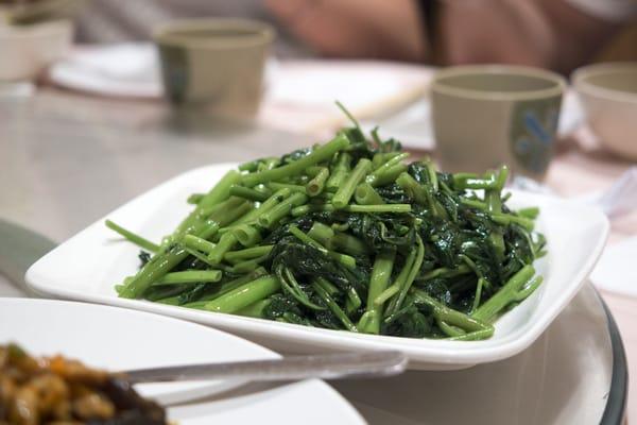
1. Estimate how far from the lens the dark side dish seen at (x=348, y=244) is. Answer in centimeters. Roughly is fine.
approx. 50 centimeters
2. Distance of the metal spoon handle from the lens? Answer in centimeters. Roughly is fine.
approx. 41 centimeters
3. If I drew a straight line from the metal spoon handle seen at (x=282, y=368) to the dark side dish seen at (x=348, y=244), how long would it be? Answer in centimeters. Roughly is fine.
approx. 11 centimeters
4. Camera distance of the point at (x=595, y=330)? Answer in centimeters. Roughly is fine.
approx. 51 centimeters
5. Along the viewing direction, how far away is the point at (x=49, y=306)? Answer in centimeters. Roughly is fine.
approx. 45 centimeters
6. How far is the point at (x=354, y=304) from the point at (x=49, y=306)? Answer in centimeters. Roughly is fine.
approx. 13 centimeters
